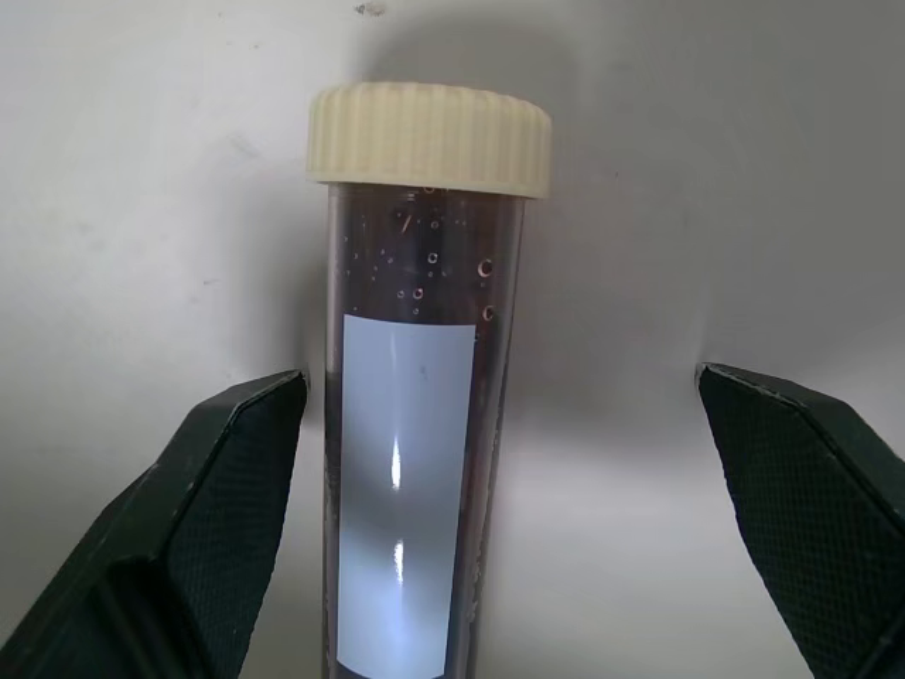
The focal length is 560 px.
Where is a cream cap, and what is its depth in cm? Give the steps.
Location: (375, 133)
Opposite edges: (310, 128), (548, 146)
Apparent size = √((548 − 310)² + (146 − 128)²) = 239 px
True size ≈ 3.2 cm
Depth = focal length × true size / apparent size = 560 × 3.2 / 239 = 7.5 cm
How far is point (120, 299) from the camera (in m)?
0.101
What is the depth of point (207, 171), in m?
0.094
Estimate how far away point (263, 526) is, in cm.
7.9
